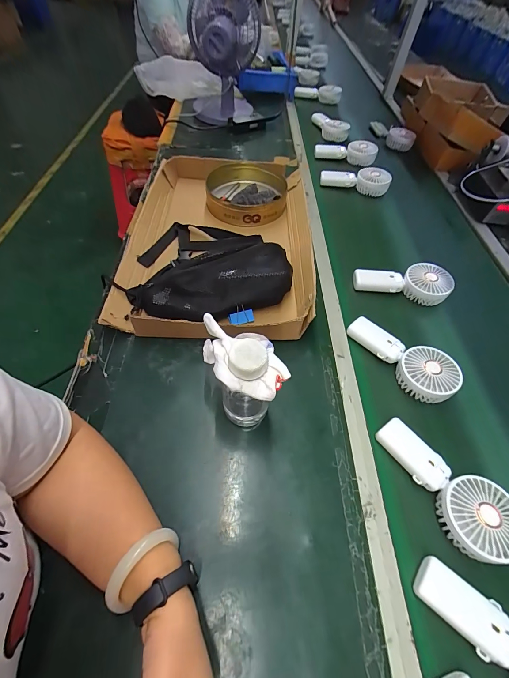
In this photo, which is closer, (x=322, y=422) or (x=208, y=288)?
(x=322, y=422)

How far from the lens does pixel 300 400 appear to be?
440 millimetres

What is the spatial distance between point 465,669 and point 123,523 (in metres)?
0.369

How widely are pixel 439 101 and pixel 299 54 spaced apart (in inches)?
31.71

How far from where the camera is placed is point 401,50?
1208 mm

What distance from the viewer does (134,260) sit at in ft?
1.849

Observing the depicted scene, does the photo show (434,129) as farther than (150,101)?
No

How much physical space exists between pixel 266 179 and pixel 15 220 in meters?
1.510

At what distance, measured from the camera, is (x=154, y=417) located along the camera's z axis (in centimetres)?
42.9

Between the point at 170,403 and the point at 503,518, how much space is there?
0.438 m

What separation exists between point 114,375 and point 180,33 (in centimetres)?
136.0

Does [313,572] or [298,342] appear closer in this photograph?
[313,572]

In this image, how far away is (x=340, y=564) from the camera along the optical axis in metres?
0.336

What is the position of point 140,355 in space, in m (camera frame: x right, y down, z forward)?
(-0.181, 0.026, 0.475)

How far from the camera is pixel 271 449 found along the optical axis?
1.335 ft

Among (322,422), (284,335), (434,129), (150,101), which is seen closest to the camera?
(322,422)

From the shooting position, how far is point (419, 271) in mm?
593

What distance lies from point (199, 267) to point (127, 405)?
0.244 meters

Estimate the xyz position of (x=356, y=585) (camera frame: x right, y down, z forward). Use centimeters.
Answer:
(11.1, 26.9, 32.7)

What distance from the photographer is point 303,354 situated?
492mm

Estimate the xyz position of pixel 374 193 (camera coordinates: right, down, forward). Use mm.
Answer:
(324, -396, 812)

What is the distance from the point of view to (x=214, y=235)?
634 mm

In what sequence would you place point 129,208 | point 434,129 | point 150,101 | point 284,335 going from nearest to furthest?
point 284,335 → point 434,129 → point 150,101 → point 129,208
